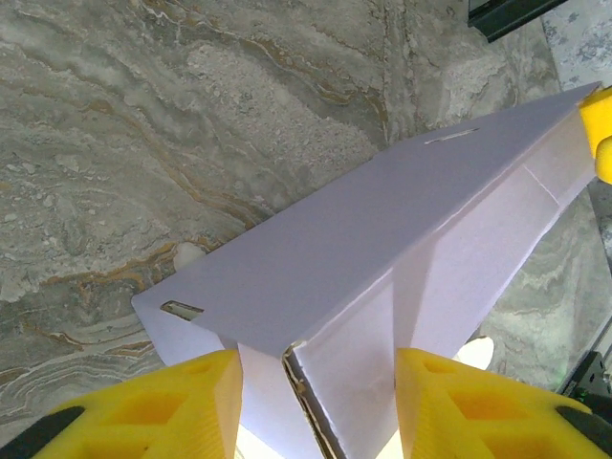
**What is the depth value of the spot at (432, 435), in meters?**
0.064

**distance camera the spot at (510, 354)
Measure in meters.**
0.381

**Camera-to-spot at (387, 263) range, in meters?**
0.098

